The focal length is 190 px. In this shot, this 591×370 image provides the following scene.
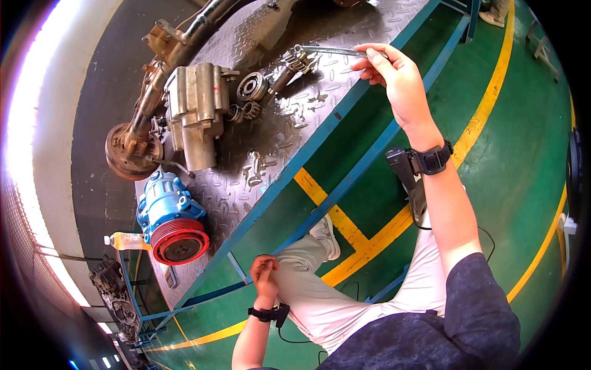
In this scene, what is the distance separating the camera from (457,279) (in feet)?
0.546

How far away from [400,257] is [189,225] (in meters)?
0.860

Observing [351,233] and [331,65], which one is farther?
[351,233]

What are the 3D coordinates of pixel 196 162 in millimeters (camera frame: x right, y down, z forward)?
(-190, -25, 336)

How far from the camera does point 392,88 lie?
0.193 metres

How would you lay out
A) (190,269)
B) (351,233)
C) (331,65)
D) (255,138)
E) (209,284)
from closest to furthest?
(331,65) → (255,138) → (190,269) → (351,233) → (209,284)

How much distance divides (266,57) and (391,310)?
2.408ft

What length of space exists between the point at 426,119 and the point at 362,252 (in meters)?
0.831

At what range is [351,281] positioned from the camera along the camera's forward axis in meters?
0.842

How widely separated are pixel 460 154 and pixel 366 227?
2.029 ft

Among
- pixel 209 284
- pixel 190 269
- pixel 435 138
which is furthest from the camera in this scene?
pixel 209 284

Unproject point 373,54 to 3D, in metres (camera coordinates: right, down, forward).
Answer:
(0.107, -0.163, 0.199)

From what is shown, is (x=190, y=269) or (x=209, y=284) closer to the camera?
(x=190, y=269)

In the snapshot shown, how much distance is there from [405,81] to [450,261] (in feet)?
0.940

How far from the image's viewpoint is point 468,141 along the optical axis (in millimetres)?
643

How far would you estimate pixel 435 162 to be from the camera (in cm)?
19.9

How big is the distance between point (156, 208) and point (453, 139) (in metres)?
1.213

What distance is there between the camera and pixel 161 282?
513mm

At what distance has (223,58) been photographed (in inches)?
19.03

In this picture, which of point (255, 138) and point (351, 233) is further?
point (351, 233)

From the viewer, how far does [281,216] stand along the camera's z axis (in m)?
1.143

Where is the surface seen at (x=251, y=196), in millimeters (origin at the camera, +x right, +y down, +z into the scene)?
(-73, 36, 318)

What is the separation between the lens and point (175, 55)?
33.9 cm
